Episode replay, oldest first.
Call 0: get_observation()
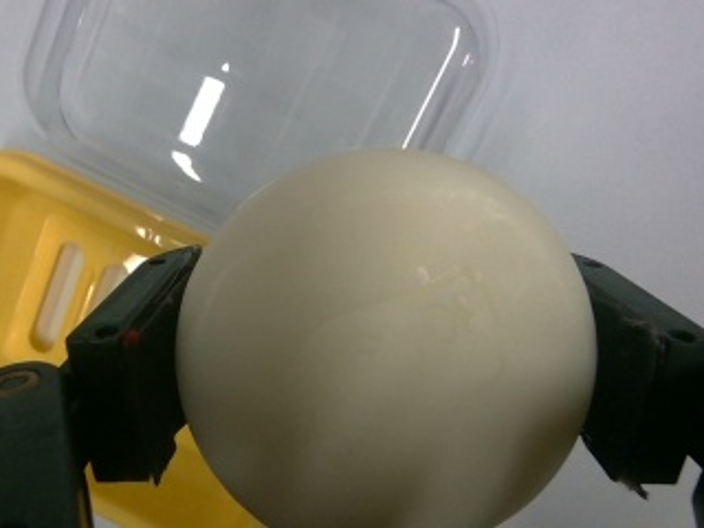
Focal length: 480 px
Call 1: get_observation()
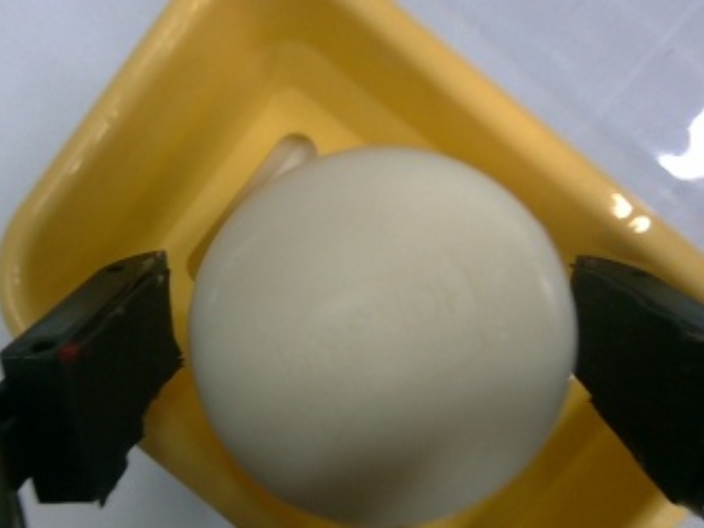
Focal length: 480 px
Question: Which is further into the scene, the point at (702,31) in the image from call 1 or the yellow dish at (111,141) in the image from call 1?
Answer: the point at (702,31) in the image from call 1

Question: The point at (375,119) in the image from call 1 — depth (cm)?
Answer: 10.5 centimetres

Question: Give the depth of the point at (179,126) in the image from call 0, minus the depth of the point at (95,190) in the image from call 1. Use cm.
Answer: 7.3 centimetres

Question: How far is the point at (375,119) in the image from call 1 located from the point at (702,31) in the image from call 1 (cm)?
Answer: 8.3 centimetres

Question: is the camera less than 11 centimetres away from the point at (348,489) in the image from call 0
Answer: yes

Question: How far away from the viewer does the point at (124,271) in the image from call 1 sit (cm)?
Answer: 8.0 centimetres

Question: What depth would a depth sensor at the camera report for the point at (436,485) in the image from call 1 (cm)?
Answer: 7.0 centimetres

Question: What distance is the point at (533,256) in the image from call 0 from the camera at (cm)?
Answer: 7.1 centimetres

